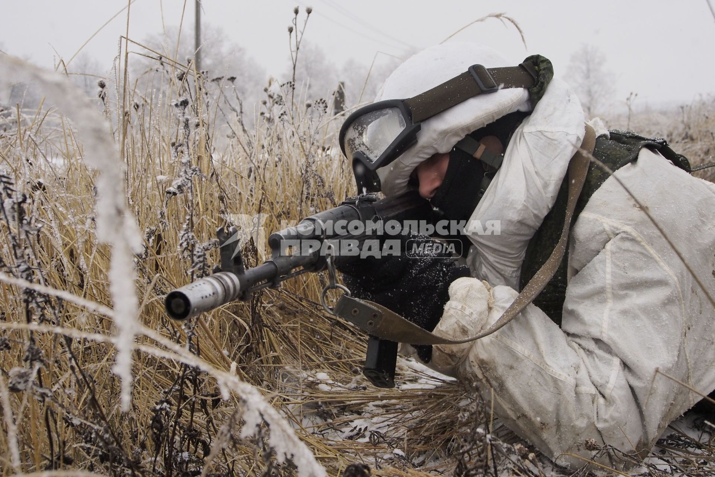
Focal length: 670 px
Distance from camera to the goggle lens: does it exceed 720 millimeters? Return a boolean.
Answer:
true
Estimate the distance between the camera and the protective goggles. Measure in millimeters. Leave out the unit.
Answer:
1104
Tell me: pixel (x=674, y=300) or pixel (x=428, y=283), which is nearer the camera?
Answer:
pixel (x=674, y=300)
Work out how far the white helmet cover is from the camera's viewpoint. Measure in millimeters. Leave out the unit.
Answer:
1089
Taking depth into account, what's the distance between the goggle lens at (x=374, y=133) and the rifle sling at (x=419, y=335) in millimeters? Leave out the unit.
Answer:
372
